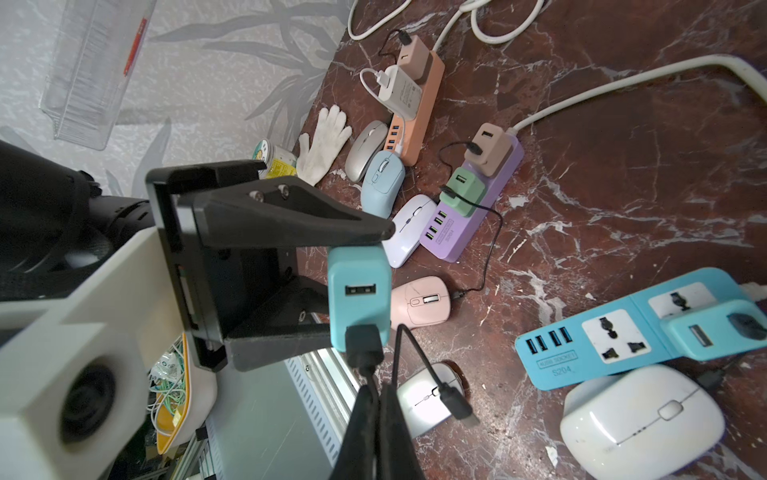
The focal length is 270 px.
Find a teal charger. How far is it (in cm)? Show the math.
Position in the image: (358, 265)
Endpoints: (328, 299), (390, 296)
Span in the image = √((390 − 328)² + (299 − 296)²) = 62 px
Real span ≈ 2.5 cm
Distance from the camera = focal length × real span / span in the image = 270 × 2.5 / 62 = 10.9 cm
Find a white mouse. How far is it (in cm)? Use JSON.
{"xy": [643, 421], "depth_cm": 20.8}
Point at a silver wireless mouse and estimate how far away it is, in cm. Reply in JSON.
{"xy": [368, 144], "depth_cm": 47.5}
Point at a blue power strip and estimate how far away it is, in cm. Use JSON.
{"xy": [693, 317], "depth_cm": 17.5}
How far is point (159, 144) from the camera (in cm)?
57.8
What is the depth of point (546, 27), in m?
0.34
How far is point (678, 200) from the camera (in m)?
0.24
